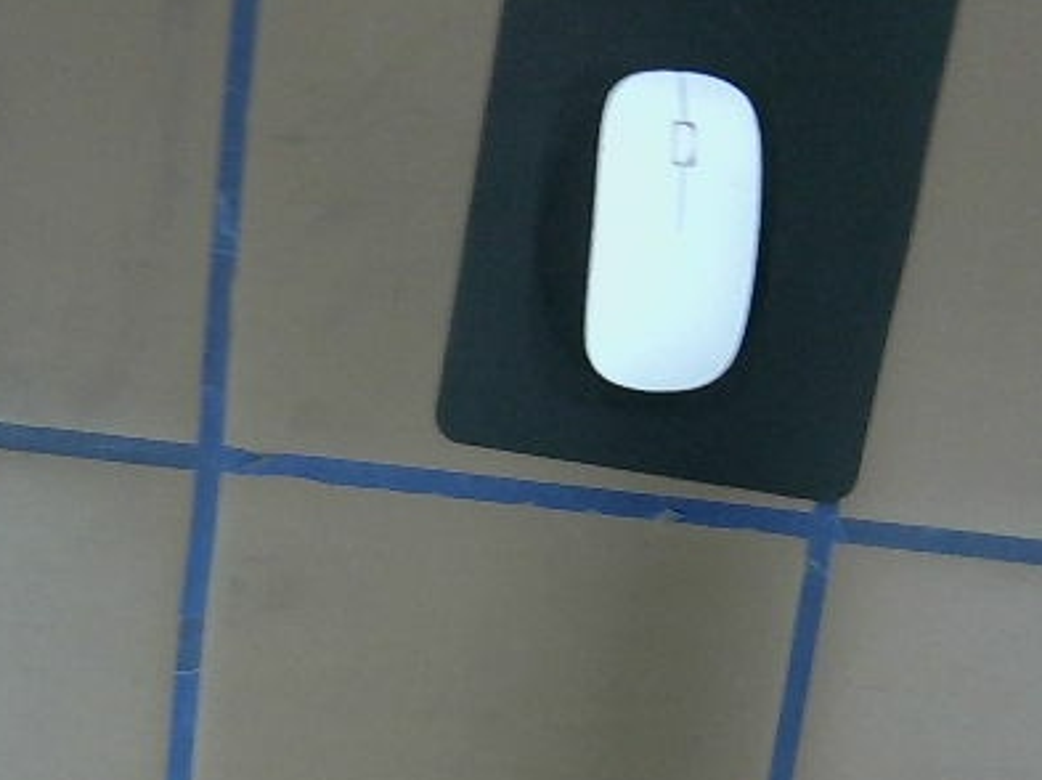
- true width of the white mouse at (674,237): 59 millimetres
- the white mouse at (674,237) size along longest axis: 113 millimetres
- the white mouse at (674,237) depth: 429 millimetres
